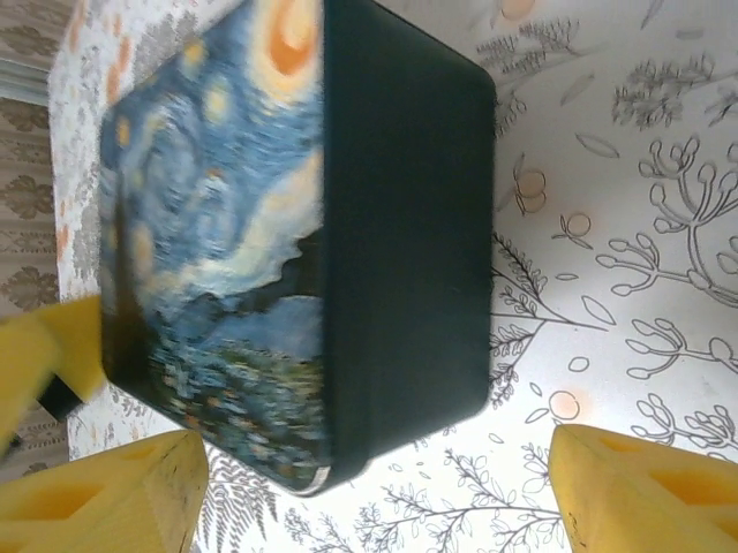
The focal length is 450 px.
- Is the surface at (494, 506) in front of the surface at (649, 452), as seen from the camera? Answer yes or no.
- No
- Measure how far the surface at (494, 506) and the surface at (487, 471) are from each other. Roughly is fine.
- Estimated: 1 centimetre.
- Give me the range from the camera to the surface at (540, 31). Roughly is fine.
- The depth is 14 centimetres.
